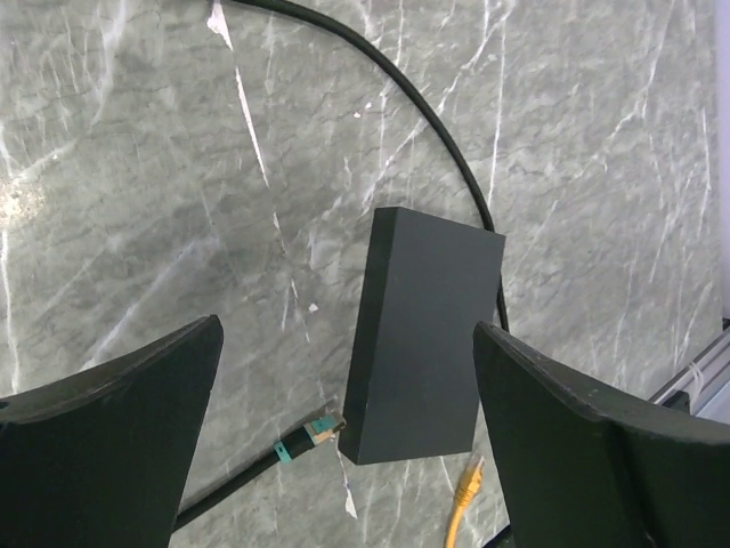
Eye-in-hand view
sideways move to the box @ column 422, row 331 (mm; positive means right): 43
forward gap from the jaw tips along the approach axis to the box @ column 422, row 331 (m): 0.075
